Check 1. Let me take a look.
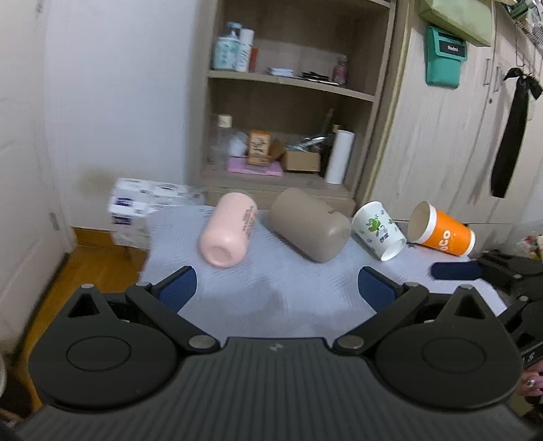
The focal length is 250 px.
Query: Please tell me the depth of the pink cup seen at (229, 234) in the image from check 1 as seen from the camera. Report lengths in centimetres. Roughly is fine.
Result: About 30 centimeters from the camera.
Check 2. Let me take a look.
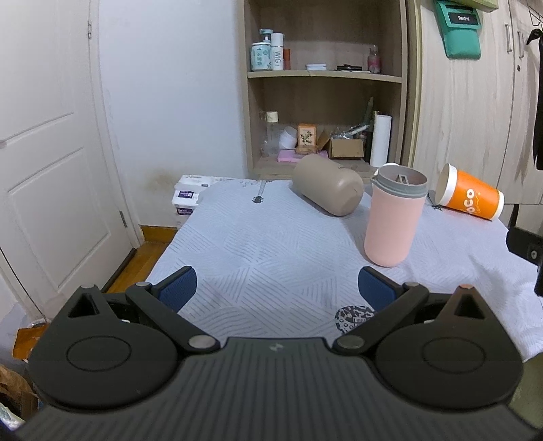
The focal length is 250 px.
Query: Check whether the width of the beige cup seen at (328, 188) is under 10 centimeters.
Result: Yes.
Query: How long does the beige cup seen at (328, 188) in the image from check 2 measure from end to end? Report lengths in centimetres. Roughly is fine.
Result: About 12 centimeters, I think.
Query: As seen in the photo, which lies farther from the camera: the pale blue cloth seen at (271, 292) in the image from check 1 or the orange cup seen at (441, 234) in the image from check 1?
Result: the orange cup
